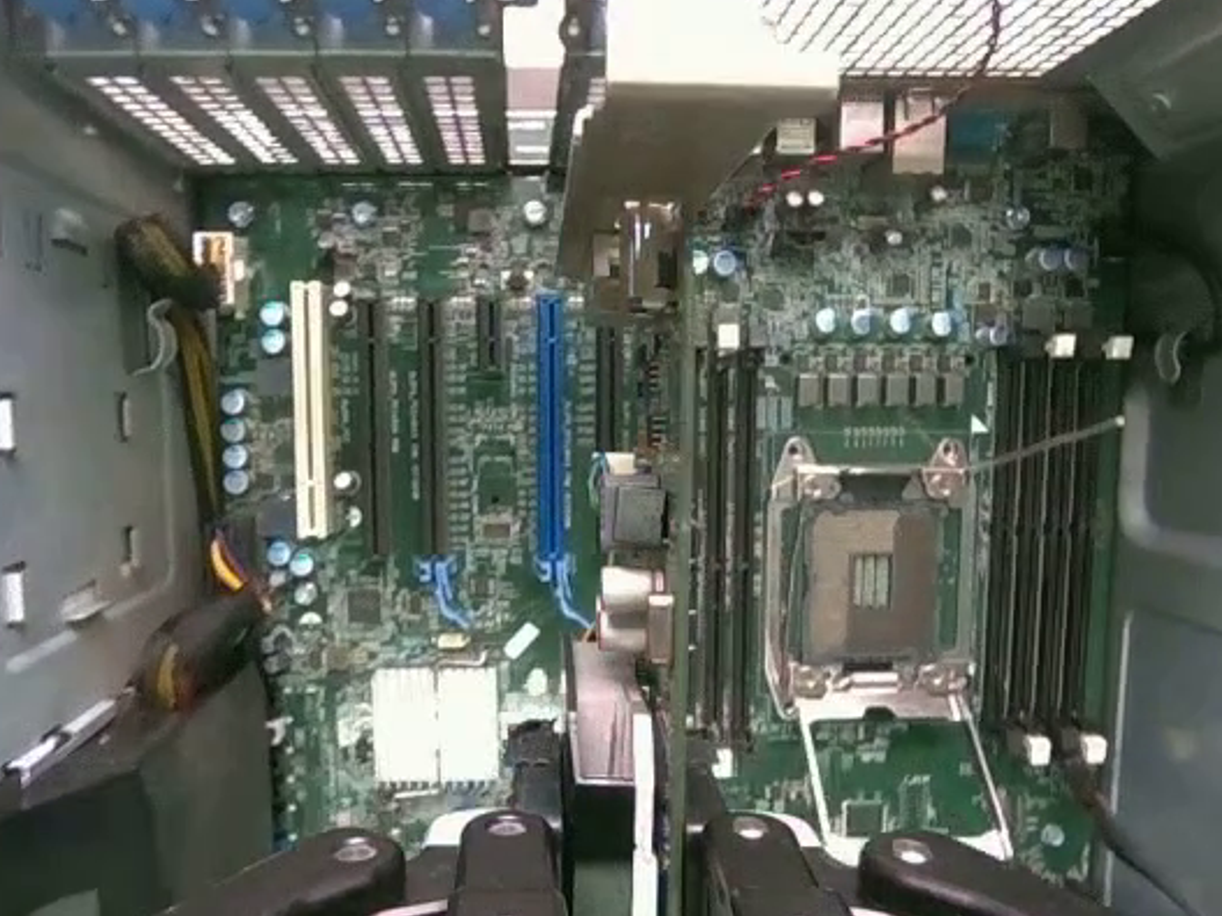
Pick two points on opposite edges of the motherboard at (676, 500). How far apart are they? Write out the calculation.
True size: about 32.0 cm
Edges: (227, 506), (1113, 495)
Size in the image = sqrt((1113 - 227)^2 + (506 - 495)^2) = 886 px
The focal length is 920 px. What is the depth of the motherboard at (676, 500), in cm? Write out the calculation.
Distance from the camera = focal length * true size / size in the image = 920 * 32.0 / 886 = 33.2 cm
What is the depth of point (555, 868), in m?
0.100
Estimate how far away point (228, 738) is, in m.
0.274
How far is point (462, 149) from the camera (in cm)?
28.5
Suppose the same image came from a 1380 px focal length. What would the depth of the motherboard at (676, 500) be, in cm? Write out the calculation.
Distance from the camera = focal length * true size / size in the image = 1380 * 32.0 / 886 = 49.8 cm
